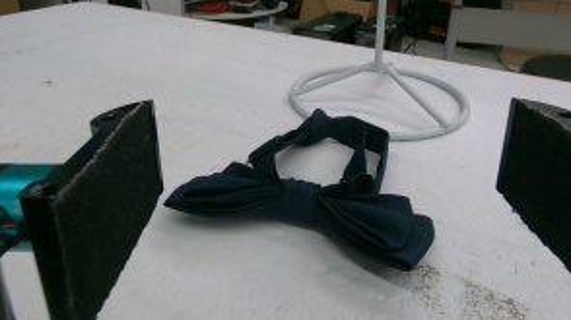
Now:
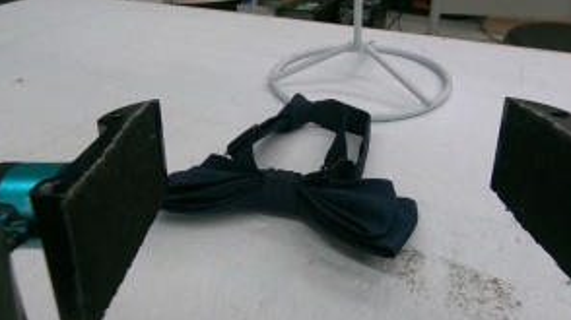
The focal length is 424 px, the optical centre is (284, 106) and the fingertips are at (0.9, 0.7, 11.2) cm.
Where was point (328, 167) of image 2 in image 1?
[347, 180]
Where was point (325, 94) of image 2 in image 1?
[344, 111]
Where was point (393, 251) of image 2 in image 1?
[410, 264]
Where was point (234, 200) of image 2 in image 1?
[254, 207]
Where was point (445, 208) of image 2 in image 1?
[461, 227]
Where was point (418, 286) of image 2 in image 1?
[433, 301]
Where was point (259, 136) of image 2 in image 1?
[280, 147]
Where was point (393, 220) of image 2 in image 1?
[410, 234]
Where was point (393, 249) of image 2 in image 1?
[410, 262]
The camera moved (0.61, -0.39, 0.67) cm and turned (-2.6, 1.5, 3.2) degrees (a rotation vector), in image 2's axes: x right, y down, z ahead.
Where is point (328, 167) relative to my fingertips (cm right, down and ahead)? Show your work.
Match in image 1: (347, 180)
Lens distortion: small
With the camera's turn undone = (347, 180) rotated by (2.6, -1.5, -3.2) degrees = (339, 157)
Parallax in x = 339 - 328 = 11 px
Pixels from centre = 339 - 284 = 55 px
Depth = (focal length × move right - pixels from centre × move ahead) / parallax = (424 × 0.61 - 55 × 0.67) / 11 = (258.64 - 36.85) / 11 = 221.79 / 11 = 20.2 cm
Right of the camera = (x - centre x) × depth / focal length = (328 - 284) × 20.2 / 424 = 2.1 cm
Down from the camera = (y - centre y) × depth / focal length = (167 - 106) × 20.2 / 424 = 2.9 cm
From the fingertips = (right, down, depth) - fingertips = (2.1, 2.9, 20.2) - (0.9, 0.7, 11.2) = (1.2, 2.2, 9.0) cm
If I closed now, would that point be between the fingertips? no
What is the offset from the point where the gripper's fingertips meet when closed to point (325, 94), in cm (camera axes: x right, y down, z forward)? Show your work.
Match in image 1: (344, 111)
Lens distortion: small
With the camera's turn undone = (344, 111) rotated by (2.6, -1.5, -3.2) degrees = (332, 89)
Parallax in x = 332 - 325 = 7 px, too small to triangulate
Depth ≈ 31.4 cm
Right of the camera = (x - centre x) × depth / focal length = (325 - 284) × 31.4 / 424 = 3.0 cm
Down from the camera = (y - centre y) × depth / focal length = (94 - 106) × 31.4 / 424 = -0.9 cm
From the fingertips = (right, down, depth) - fingertips = (3.0, -0.9, 31.4) - (0.9, 0.7, 11.2) = (2.1, -1.6, 20.2) cm
If I closed now, would that point be between the fingertips? no
